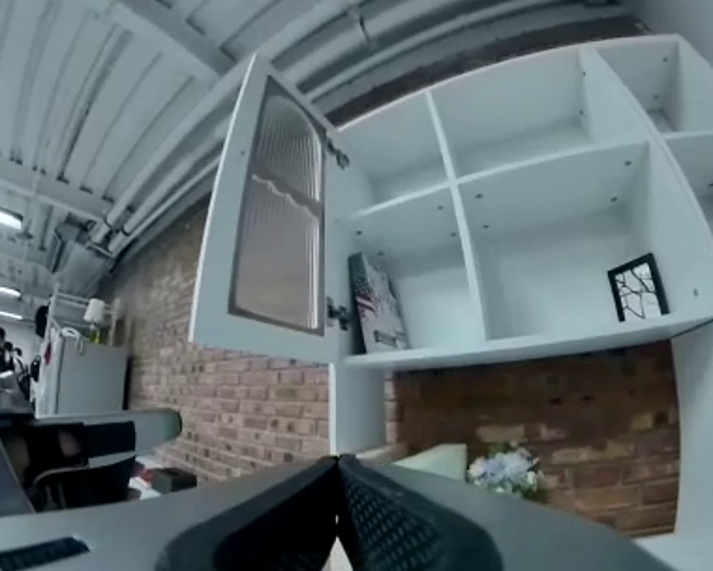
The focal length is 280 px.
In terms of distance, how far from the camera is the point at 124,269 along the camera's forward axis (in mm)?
2411

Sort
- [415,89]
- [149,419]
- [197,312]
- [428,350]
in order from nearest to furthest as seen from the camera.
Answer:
1. [149,419]
2. [197,312]
3. [428,350]
4. [415,89]

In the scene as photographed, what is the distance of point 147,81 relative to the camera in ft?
4.207

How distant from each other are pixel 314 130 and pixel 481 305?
0.564m

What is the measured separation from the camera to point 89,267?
2.535 m

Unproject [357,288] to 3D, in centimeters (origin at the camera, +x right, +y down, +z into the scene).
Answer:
(0.2, 0.6, 63.5)

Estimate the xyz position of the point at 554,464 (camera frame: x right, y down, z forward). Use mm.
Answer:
(463, 398, 502)

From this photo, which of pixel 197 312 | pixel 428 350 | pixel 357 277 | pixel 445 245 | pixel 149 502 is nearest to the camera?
pixel 149 502

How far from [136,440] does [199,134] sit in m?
1.882

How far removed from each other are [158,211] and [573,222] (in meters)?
2.324

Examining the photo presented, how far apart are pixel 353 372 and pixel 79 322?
227.9 cm

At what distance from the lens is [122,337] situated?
1.962 meters

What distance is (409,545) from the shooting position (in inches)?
2.33

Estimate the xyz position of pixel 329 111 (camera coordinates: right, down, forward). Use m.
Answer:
(-0.132, -0.902, 1.360)

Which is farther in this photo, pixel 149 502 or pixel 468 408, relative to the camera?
pixel 468 408

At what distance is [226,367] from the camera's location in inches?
44.71

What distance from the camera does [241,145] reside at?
444mm

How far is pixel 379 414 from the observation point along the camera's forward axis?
2.144 feet

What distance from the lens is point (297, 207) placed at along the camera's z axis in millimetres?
541

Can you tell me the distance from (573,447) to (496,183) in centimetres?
60.3

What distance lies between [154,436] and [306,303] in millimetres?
373

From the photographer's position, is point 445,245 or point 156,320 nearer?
point 445,245

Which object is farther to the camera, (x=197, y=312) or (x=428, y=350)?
(x=428, y=350)
